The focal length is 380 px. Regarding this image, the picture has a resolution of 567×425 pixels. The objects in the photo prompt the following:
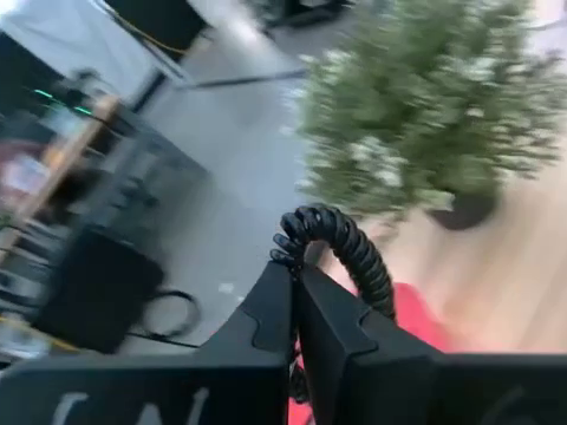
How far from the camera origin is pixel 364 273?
116 mm

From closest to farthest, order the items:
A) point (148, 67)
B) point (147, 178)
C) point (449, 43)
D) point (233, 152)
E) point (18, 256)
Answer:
1. point (449, 43)
2. point (18, 256)
3. point (233, 152)
4. point (147, 178)
5. point (148, 67)

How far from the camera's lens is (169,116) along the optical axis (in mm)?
4398

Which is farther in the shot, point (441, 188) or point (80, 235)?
point (80, 235)

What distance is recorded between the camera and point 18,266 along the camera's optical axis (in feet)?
7.449

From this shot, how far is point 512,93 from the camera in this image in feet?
0.814

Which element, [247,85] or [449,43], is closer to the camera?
[449,43]

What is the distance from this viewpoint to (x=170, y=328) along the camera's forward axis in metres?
2.042

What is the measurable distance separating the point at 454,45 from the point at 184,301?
81.08 inches

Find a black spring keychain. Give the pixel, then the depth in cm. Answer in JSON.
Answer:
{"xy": [338, 243], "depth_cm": 11.3}

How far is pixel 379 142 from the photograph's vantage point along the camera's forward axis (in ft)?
0.843

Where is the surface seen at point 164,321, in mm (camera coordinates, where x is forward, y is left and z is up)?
(2116, 673, -617)

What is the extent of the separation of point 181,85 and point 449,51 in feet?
16.497

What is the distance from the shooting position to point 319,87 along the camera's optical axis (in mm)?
276

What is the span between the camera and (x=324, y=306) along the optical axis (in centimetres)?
7.8

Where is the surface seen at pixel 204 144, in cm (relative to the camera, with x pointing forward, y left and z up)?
(324.4, 67.6, 58.1)

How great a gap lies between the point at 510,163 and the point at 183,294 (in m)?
1.970

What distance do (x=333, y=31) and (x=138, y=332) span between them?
2531 millimetres
